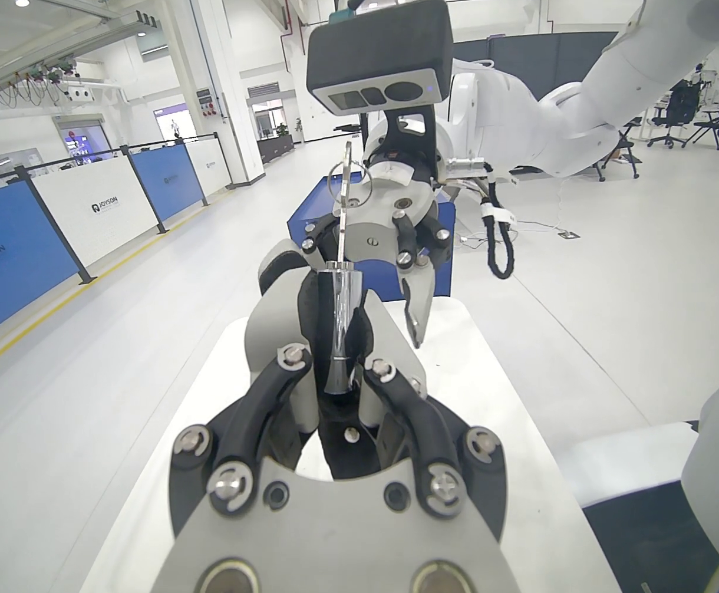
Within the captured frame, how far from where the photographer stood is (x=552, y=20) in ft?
15.067

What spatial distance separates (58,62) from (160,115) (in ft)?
5.822

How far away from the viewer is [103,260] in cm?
292.7

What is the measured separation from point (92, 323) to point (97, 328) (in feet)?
0.411

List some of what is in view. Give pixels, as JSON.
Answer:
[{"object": "key", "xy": [343, 234]}]

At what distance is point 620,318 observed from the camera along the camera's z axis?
4.824 feet

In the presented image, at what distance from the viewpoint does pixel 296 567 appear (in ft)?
0.153

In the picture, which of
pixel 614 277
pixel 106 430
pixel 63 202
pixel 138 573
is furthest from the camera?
pixel 63 202

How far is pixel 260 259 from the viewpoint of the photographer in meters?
2.565

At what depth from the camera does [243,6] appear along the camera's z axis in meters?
5.089

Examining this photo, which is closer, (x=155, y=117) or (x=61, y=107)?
(x=61, y=107)

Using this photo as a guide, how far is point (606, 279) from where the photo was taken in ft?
5.813

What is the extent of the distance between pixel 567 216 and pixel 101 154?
512.4 cm

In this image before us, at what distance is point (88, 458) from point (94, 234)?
2865 millimetres

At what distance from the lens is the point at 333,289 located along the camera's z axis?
113mm

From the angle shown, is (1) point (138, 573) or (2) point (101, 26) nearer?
(1) point (138, 573)

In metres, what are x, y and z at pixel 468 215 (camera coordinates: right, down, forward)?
(1.141, -0.847, 3.005)

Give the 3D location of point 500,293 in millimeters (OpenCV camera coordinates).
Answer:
(861, -16, 1771)
